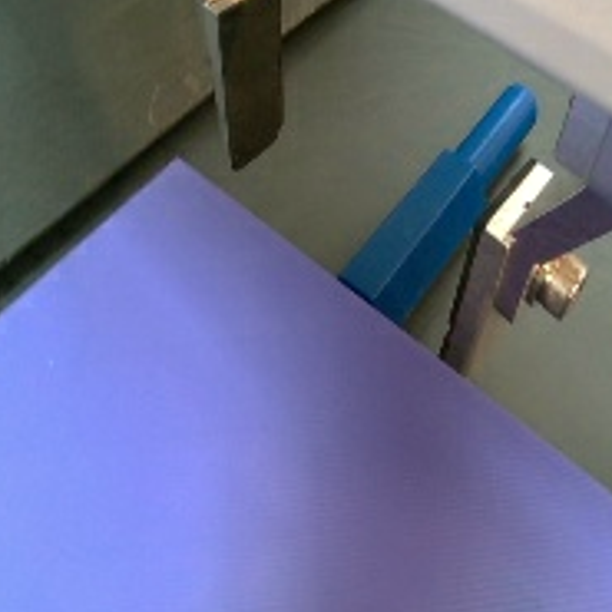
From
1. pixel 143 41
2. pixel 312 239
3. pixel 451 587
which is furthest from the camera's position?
pixel 143 41

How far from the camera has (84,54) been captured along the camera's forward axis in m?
0.192

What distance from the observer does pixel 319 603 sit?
0.068 meters

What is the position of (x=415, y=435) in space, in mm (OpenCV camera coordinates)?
(17, 15, 80)

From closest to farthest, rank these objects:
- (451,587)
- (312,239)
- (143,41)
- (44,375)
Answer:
(451,587)
(44,375)
(312,239)
(143,41)

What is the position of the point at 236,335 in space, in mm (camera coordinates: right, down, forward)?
(-12, 4, 92)

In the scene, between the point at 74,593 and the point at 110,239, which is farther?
the point at 110,239

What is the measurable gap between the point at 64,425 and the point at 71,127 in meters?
0.128

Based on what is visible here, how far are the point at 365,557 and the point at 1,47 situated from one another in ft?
0.588

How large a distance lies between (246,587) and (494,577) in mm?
34

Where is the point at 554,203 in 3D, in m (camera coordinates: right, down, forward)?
(0.048, -0.015, 0.099)

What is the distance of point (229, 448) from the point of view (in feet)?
0.264

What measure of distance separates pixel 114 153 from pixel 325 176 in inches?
3.11

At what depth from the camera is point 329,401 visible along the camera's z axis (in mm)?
84

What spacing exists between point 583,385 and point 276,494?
0.108 m

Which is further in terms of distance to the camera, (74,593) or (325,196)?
(325,196)

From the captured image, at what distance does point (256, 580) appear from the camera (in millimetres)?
70

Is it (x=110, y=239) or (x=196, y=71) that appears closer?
(x=110, y=239)

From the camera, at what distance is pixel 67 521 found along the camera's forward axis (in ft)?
0.251

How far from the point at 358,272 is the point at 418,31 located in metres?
0.143

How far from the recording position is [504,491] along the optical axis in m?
0.074

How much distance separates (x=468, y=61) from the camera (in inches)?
9.17

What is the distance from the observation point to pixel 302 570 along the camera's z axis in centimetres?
7.0
